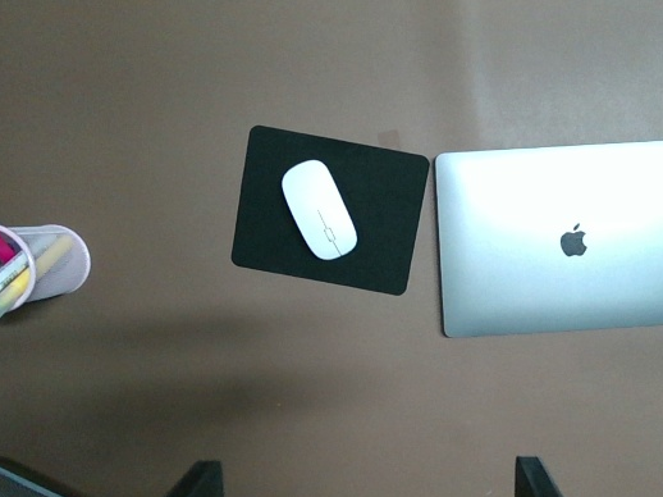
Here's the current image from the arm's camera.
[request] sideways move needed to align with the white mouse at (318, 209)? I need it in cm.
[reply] Left 8.4 cm.
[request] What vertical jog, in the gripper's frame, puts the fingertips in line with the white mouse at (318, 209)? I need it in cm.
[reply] Up 10.8 cm.
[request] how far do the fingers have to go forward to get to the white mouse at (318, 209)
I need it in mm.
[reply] 393 mm.
